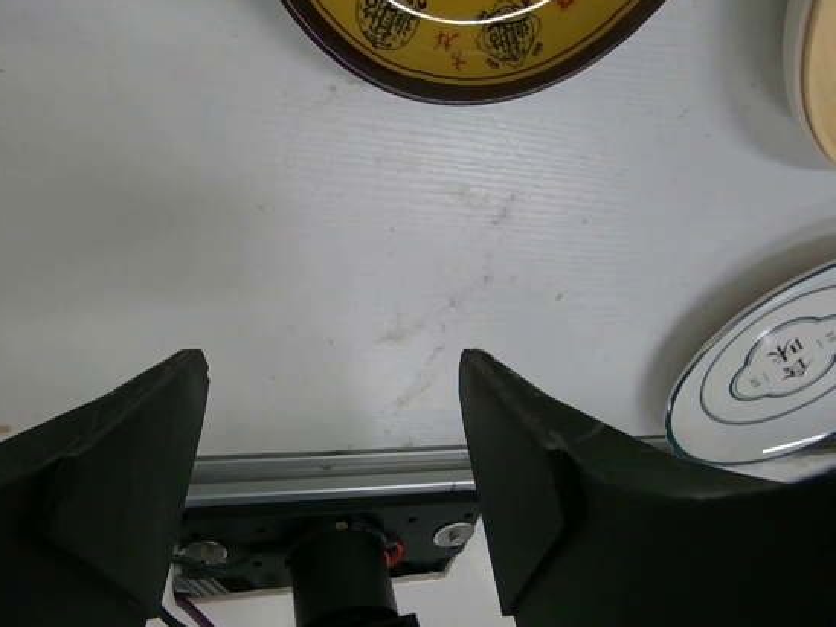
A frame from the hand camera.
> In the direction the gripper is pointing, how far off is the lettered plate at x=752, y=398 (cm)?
Roughly 11.1 cm ahead of the tips.
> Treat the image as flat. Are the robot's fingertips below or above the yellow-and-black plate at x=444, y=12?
The robot's fingertips appear below the yellow-and-black plate at x=444, y=12 in the image.
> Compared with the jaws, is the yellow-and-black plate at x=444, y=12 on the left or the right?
Right for the yellow-and-black plate at x=444, y=12.
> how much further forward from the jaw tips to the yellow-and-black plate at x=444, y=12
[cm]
Looks like 11.4 cm.
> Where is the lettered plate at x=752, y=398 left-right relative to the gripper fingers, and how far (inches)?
10.7 in right, roughly.
